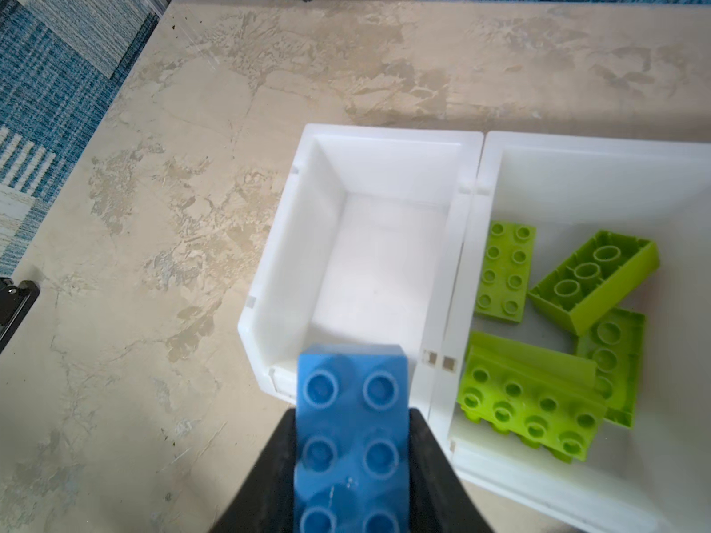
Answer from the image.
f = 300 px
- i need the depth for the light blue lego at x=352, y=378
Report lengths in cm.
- 8.3 cm or so.
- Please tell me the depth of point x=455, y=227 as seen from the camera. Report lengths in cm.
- Roughly 16.4 cm.
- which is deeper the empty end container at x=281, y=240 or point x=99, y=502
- point x=99, y=502
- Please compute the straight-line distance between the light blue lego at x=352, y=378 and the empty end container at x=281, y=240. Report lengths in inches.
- Close to 5.1 in.
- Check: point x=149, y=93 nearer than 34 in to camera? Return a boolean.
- True
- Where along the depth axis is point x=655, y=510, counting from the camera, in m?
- 0.143 m or so.
